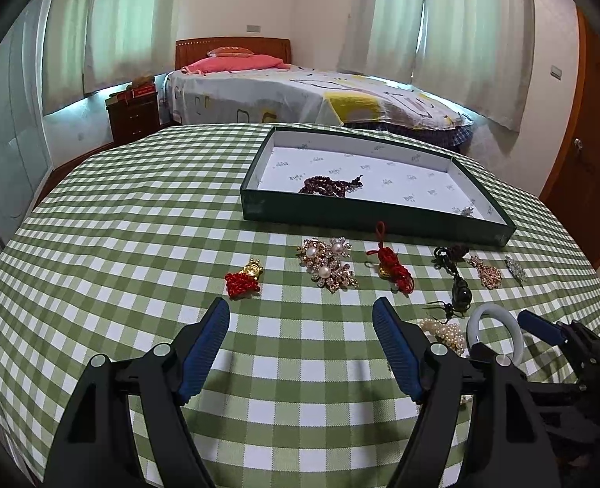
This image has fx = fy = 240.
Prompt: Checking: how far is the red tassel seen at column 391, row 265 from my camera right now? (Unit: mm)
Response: 186 mm

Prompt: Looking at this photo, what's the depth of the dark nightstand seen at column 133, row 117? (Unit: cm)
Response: 144 cm

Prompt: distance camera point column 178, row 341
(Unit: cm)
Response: 8 cm

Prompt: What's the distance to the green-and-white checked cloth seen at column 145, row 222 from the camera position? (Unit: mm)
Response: 219 mm

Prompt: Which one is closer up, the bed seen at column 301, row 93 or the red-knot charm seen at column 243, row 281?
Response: the red-knot charm

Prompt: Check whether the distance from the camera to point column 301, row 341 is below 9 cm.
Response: no

